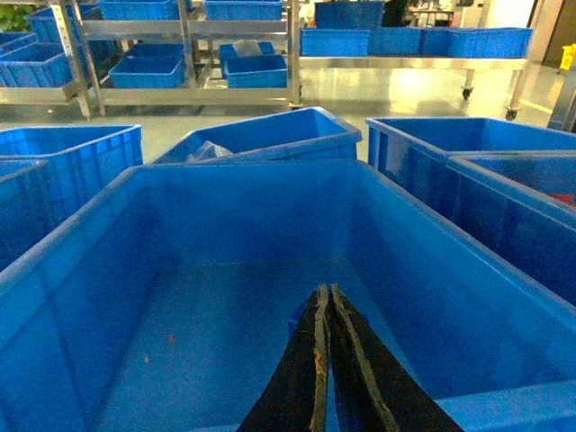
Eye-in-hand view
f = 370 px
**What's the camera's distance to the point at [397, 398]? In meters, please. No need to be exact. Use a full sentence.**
Relative to the camera, the point at [397, 398] sits at a depth of 0.07 meters.

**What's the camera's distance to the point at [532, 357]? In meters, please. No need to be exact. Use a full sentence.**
The depth of the point at [532, 357] is 0.20 meters.

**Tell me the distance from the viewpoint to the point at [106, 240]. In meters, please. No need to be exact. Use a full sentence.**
Looking through the camera, the point at [106, 240] is about 0.36 meters away.

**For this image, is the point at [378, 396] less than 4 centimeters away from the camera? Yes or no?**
No

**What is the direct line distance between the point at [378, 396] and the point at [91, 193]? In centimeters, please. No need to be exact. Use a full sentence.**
In the real scene, the point at [378, 396] and the point at [91, 193] are separated by 74 centimeters, point to point.

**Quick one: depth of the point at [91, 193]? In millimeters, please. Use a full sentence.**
The z-distance from the camera to the point at [91, 193] is 686 millimeters.

